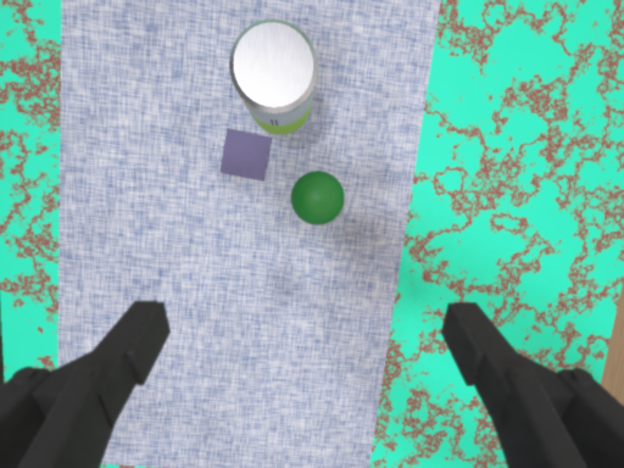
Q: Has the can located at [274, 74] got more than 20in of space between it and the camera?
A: No
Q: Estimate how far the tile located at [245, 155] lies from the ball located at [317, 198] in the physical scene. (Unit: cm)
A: 10.0cm
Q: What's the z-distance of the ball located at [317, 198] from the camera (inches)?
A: 12.9in
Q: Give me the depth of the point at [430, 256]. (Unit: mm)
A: 403mm
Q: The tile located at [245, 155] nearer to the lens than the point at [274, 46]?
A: No
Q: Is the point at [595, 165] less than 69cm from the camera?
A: Yes
